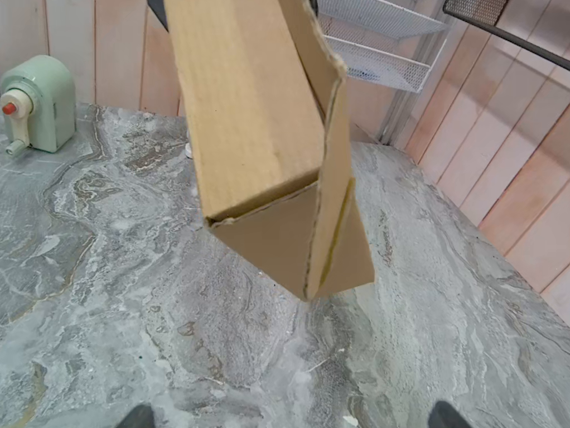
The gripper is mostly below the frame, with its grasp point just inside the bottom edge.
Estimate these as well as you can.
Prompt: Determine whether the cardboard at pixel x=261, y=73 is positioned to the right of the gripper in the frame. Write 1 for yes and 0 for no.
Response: 0

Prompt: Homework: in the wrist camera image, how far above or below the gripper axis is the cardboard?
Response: A correction of 6.9 centimetres up.

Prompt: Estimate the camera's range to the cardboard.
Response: It's 13.5 centimetres away.

